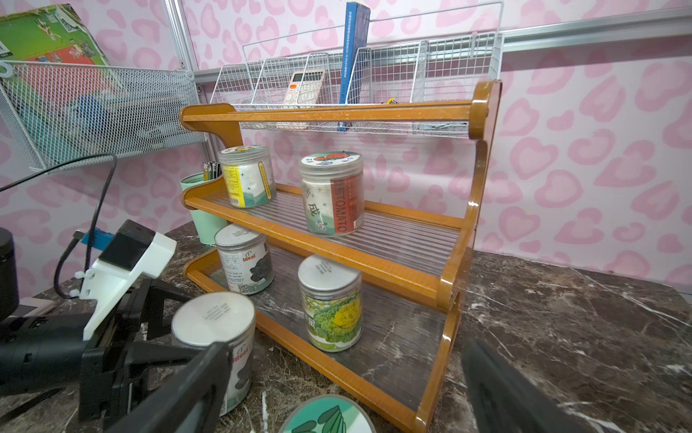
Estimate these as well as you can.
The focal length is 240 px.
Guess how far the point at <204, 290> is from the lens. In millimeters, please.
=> roughly 479 mm
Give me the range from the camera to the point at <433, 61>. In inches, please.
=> roughly 18.1 in
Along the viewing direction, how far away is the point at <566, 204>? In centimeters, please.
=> roughly 47.1 cm
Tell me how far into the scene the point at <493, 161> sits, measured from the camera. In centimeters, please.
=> roughly 50.1 cm
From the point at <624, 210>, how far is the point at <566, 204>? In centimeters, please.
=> roughly 8.2 cm
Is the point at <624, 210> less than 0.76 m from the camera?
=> yep
